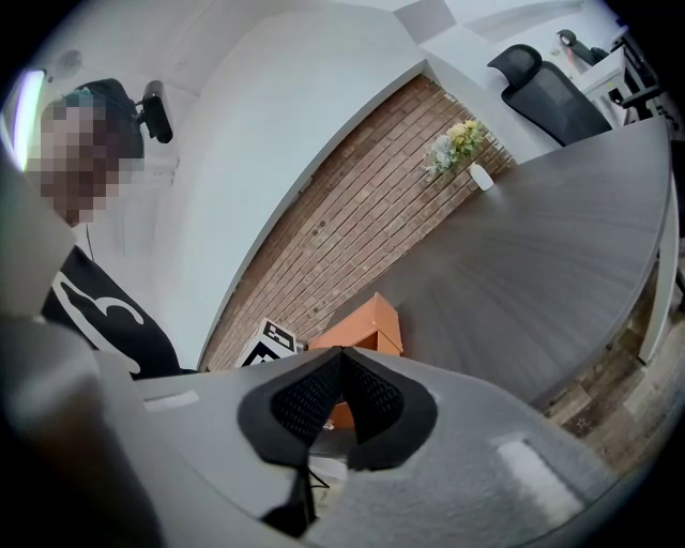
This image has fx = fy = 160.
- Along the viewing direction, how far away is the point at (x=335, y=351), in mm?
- Approximately 99 millimetres.
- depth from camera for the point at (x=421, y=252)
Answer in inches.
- I'd estimate 24.4 inches.
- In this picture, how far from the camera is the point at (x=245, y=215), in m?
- 0.873 metres from the camera.
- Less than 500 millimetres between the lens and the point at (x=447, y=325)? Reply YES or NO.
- YES
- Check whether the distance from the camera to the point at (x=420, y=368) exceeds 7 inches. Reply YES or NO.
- NO
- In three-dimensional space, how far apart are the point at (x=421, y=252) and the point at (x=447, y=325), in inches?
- About 18.0 inches, straight-line.
